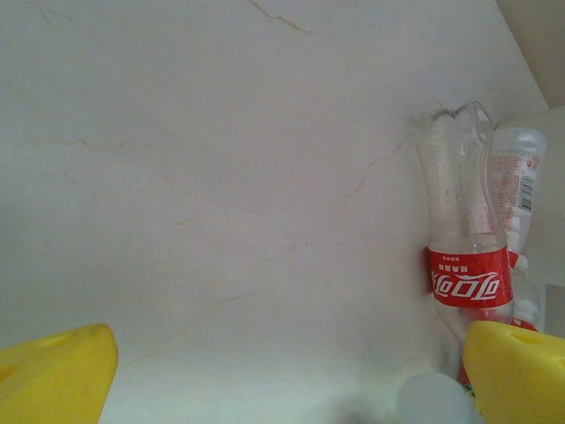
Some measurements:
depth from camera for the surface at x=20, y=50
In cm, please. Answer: 12.2 centimetres
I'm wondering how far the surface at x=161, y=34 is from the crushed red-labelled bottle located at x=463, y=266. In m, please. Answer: 0.262 metres
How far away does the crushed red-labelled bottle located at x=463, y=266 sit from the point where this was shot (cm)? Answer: 27.4 centimetres
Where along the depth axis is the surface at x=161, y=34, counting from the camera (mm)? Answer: 156 millimetres
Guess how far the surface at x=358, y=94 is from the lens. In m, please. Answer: 0.254 metres
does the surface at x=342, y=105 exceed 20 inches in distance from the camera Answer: No
